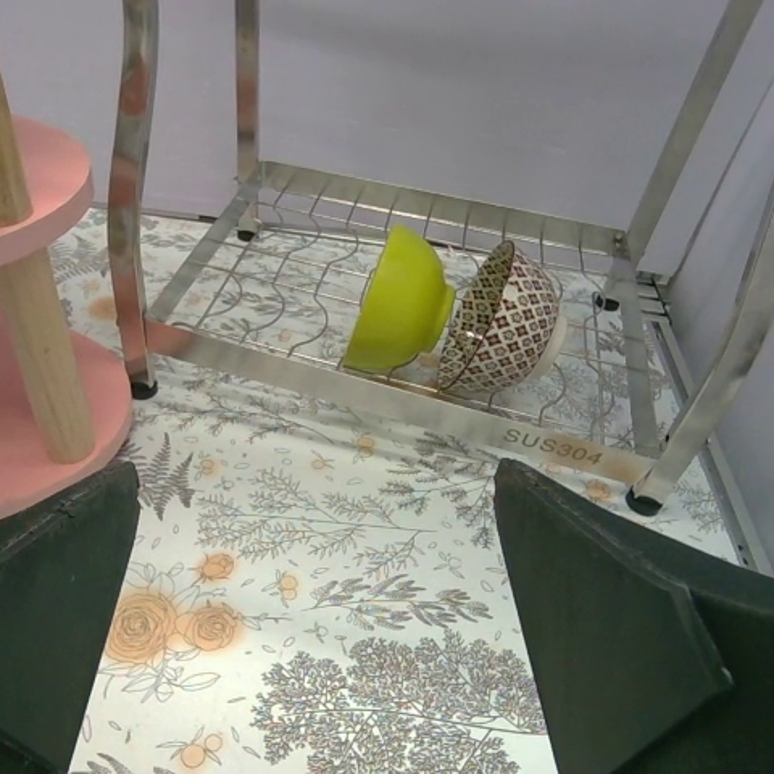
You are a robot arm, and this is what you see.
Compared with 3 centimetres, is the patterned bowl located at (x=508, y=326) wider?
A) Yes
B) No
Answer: A)
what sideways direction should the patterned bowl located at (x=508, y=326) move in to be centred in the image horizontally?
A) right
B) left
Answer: B)
